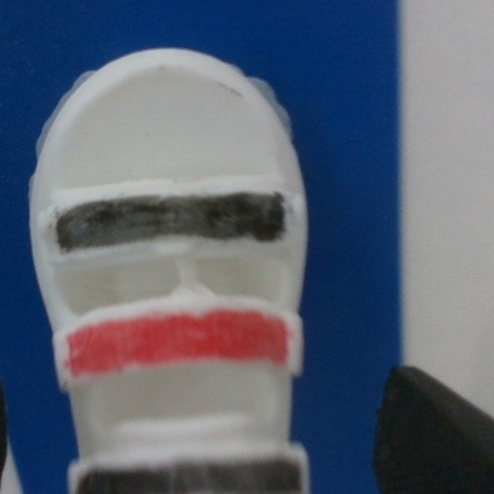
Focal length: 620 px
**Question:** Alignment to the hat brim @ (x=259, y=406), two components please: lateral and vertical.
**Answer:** I'd need a view that shows the hat brim, and this one doesn't.

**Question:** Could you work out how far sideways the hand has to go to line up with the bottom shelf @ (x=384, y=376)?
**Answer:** I'd need a view that shows the bottom shelf, and this one doesn't.

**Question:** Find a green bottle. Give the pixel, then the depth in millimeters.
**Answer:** I can't tell, because I don't see any green bottle.

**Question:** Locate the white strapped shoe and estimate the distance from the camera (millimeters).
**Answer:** (x=170, y=275), 116 mm

